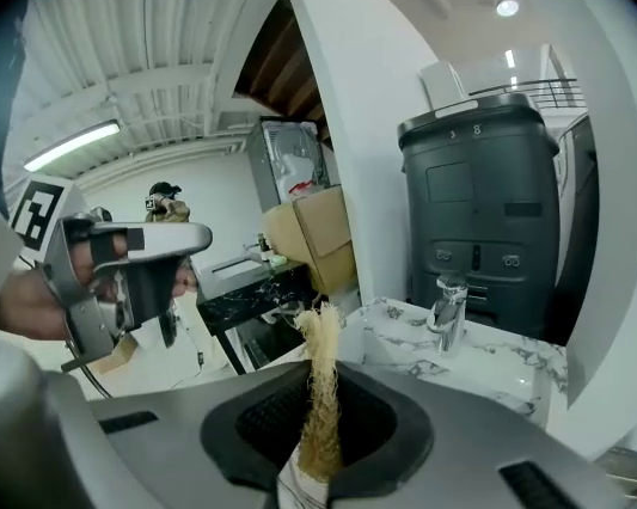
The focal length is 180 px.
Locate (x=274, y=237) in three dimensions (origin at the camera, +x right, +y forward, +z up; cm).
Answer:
(-26.0, 105.0, 10.4)

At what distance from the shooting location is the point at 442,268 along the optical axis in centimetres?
58.1

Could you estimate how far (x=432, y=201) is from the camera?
22.01 inches

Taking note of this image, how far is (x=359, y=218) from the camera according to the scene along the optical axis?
76.3 cm

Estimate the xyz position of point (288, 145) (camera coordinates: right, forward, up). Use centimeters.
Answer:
(-25.6, 144.7, 94.9)

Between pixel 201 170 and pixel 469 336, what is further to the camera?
pixel 201 170

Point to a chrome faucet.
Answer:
[449,312]

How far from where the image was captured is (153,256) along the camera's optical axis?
0.394ft

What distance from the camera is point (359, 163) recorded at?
2.342 feet

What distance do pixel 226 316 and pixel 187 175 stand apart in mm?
3117

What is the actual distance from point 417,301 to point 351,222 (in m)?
0.46

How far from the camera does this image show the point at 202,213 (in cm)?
276.0

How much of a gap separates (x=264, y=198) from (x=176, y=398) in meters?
1.81

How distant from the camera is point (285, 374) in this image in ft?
0.26

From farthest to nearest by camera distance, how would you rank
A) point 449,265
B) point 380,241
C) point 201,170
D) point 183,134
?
point 201,170, point 183,134, point 380,241, point 449,265

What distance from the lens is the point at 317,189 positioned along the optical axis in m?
1.18

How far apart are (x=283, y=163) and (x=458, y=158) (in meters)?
1.31

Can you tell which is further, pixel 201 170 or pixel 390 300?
pixel 201 170
